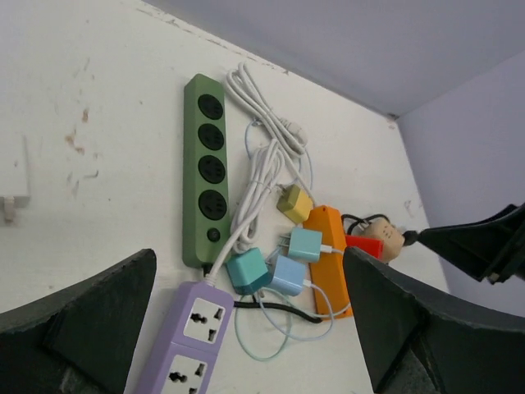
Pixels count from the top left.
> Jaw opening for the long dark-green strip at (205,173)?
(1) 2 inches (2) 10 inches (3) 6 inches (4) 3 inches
1
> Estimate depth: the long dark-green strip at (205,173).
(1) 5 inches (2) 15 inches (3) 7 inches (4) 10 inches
2
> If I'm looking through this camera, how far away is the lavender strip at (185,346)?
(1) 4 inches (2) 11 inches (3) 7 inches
2
